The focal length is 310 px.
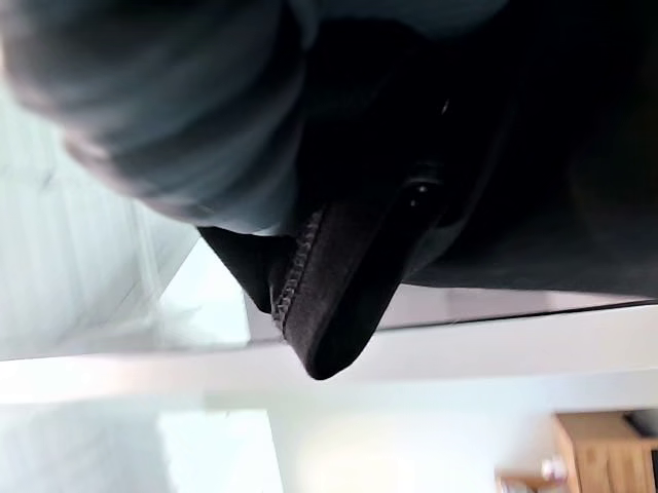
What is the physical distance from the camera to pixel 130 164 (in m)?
0.058

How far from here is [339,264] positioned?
3.10 inches

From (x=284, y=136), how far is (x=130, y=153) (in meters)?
0.029

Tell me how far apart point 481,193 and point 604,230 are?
0.117 ft

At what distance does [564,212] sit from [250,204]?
3.25 inches

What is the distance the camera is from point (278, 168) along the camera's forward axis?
7.0 centimetres

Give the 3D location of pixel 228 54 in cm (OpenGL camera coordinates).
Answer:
(-1.5, 3.2, -4.9)

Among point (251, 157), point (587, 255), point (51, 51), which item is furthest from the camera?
point (587, 255)

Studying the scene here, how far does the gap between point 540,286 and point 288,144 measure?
96 mm

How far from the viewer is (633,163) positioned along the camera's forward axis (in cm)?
7.0

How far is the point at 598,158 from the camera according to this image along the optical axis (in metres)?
0.074

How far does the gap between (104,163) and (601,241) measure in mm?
122

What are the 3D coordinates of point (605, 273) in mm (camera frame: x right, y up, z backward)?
(88, -5, -95)

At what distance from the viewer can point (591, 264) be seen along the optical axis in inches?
3.65

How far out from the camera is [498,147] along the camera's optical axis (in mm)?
75

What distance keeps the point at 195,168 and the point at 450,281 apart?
88 mm

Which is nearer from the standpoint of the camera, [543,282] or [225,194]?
[225,194]

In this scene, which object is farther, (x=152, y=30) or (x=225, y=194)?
(x=225, y=194)

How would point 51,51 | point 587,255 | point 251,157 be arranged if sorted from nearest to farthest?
point 51,51
point 251,157
point 587,255

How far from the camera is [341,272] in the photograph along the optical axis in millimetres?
79

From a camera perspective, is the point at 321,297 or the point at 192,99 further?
the point at 321,297

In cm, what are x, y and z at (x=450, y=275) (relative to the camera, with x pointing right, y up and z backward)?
(4.4, -0.6, -10.4)

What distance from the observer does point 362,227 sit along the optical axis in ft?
0.246
